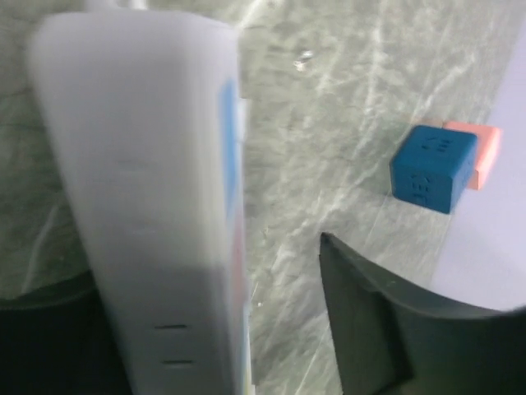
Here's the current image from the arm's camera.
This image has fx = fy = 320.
If the image were rotated 180 degrees, which side would the blue cube plug be on, left or right?
Options: left | right
left

Which side edge of the frame is the blue cube plug closest to: left or right?
Options: left | right
right

